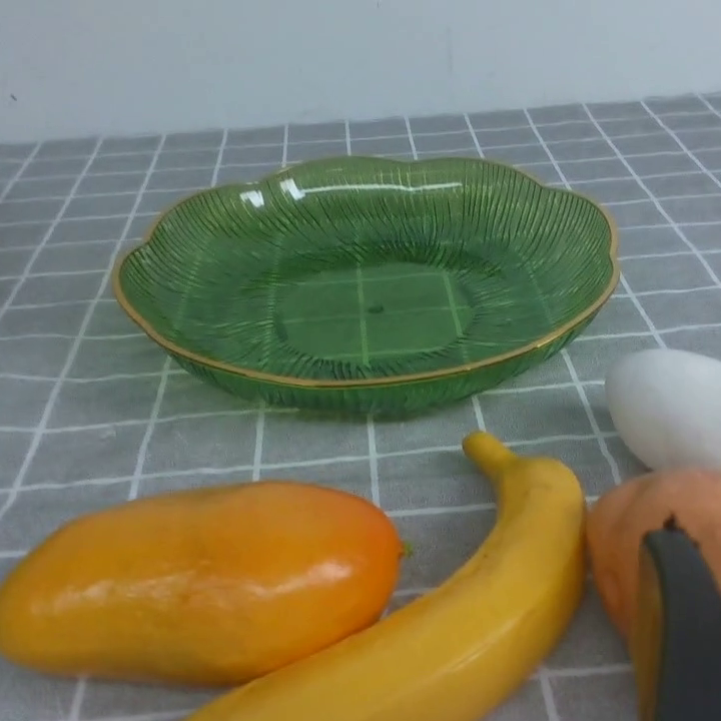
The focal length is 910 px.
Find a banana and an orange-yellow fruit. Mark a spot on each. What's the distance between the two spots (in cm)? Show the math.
Banana: at (432, 667), depth ≈ 25.0 cm
Orange-yellow fruit: at (191, 587), depth ≈ 25.5 cm
Difference across the image ≈ 7.0 cm
Depth difference = 25.5 − 25.0 = 0.5 cm
Straight-line distance = √(difference across the image² + depth difference²) = √(7.0² + 0.5²) = 7.0 cm
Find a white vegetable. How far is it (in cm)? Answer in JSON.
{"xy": [712, 417], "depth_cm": 31.8}
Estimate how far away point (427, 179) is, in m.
0.550
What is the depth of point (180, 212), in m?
0.508
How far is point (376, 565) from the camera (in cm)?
27.3
